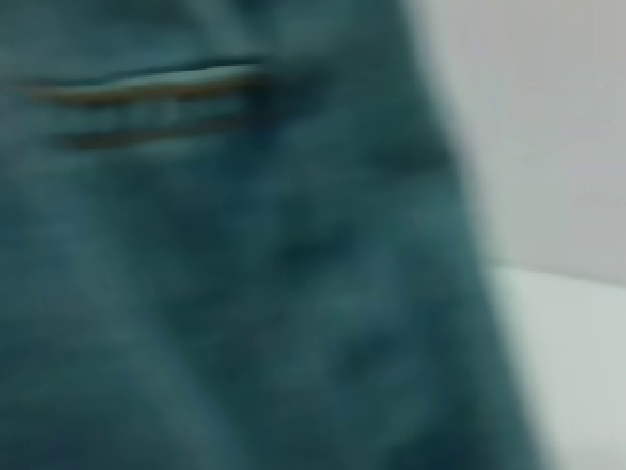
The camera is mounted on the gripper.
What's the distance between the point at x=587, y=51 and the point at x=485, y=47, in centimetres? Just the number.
3.9

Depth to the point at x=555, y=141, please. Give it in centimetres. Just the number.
40.4

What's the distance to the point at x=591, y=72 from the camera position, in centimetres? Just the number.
38.2

